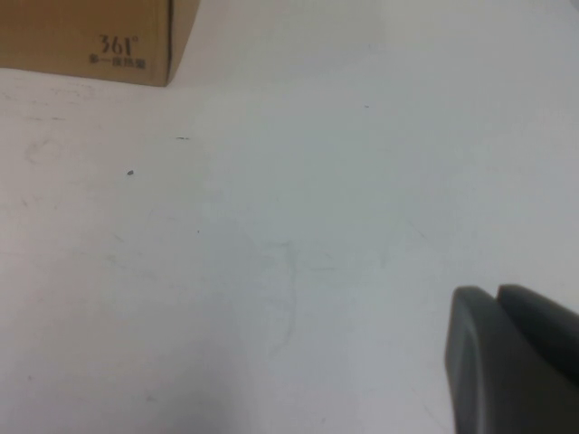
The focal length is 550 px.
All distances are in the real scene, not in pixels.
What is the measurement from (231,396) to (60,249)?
0.116 meters

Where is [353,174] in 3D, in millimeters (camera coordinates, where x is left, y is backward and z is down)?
(-40, -337, -34)

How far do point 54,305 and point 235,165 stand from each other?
0.438 ft

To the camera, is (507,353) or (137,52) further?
(137,52)

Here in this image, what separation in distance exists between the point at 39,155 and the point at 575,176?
13.12 inches

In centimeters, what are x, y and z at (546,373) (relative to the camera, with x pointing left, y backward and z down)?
(-3.8, -8.1, 2.1)

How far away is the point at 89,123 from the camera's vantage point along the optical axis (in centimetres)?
34.6

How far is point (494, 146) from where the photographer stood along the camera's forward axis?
1.233ft

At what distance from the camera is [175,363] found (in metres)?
0.231

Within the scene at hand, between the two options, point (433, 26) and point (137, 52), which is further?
point (433, 26)

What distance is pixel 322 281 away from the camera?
272mm

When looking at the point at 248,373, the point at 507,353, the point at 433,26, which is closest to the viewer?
the point at 507,353

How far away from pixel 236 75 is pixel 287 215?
6.09 inches

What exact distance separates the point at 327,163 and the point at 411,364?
0.144 meters

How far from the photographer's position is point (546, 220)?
32.4cm

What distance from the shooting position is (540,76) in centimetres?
46.0

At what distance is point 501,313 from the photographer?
0.101m

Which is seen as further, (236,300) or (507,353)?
(236,300)

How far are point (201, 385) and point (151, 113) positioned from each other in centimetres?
20.3

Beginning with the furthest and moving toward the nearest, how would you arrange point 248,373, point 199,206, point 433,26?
point 433,26
point 199,206
point 248,373

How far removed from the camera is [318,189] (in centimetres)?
32.3

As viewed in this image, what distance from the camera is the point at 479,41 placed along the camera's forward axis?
0.498 m

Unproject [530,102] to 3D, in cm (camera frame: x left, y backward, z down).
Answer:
(-18.6, -42.4, -9.7)
